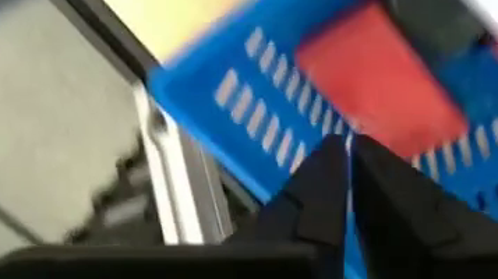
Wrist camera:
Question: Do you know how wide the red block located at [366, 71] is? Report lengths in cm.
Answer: 3.7 cm

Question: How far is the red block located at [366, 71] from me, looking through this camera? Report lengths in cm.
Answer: 16.5 cm

